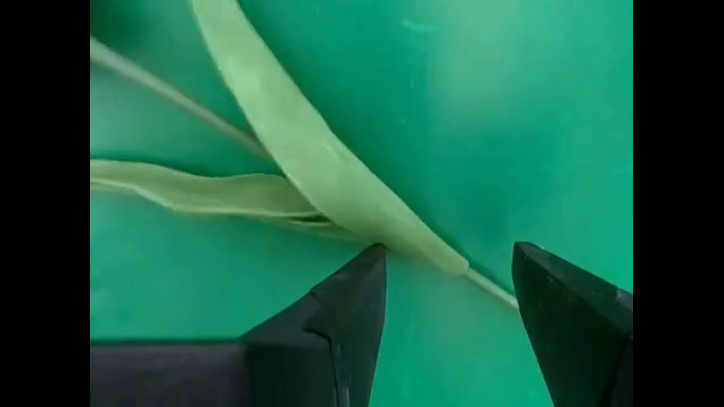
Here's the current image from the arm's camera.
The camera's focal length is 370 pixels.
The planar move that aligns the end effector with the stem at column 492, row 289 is 19 millimetres right and 19 millimetres down.
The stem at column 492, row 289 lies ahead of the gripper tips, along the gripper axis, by 16 millimetres.
